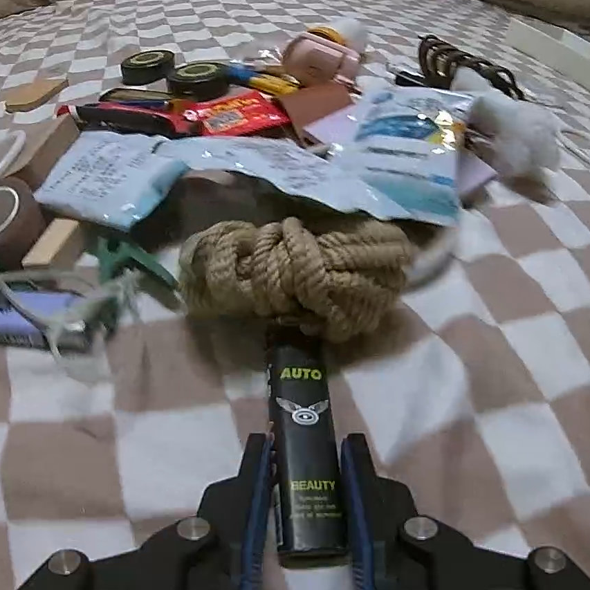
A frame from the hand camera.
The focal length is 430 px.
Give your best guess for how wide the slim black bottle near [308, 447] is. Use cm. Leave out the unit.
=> 2
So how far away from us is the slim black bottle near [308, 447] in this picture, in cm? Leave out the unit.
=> 12
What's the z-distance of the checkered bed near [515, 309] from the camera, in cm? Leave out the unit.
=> 17
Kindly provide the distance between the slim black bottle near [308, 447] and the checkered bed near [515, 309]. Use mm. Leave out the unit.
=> 114
